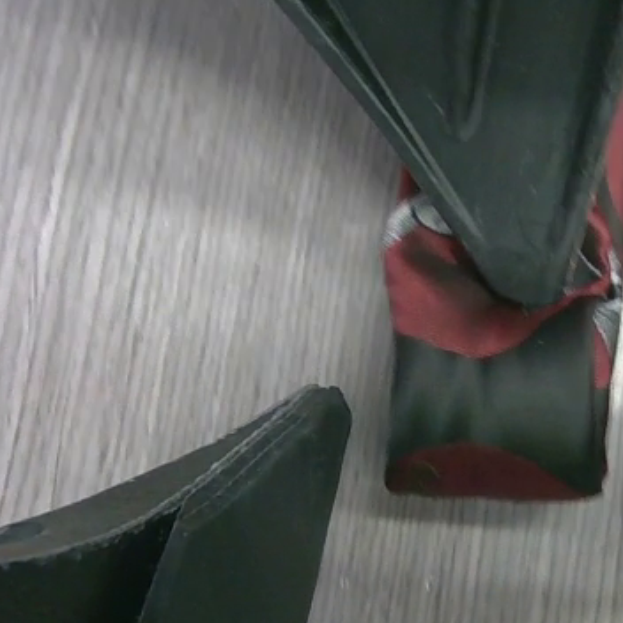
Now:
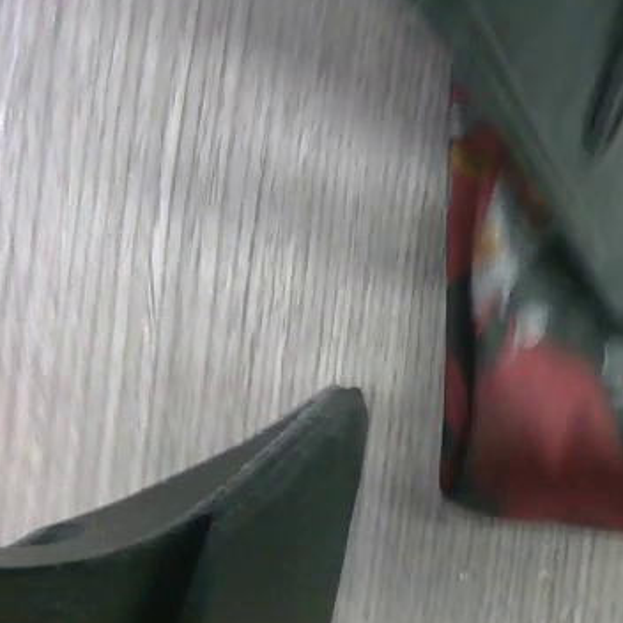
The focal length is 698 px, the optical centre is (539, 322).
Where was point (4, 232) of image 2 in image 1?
out of view
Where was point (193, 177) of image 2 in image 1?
[87, 173]
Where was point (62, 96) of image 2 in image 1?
out of view
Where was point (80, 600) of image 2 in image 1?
on the gripper
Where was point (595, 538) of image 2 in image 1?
[484, 544]
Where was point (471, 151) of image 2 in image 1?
moved
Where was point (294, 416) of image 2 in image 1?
on the gripper
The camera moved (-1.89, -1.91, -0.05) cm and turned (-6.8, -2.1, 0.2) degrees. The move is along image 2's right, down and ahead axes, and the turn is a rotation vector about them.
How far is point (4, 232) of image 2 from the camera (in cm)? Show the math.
In image 1: out of view, so can't triangulate
Depth ≈ 14.9 cm
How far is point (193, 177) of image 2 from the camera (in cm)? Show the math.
In image 1: (87, 173)
Lens distortion: too large to triangulate
Depth ≈ 15.2 cm
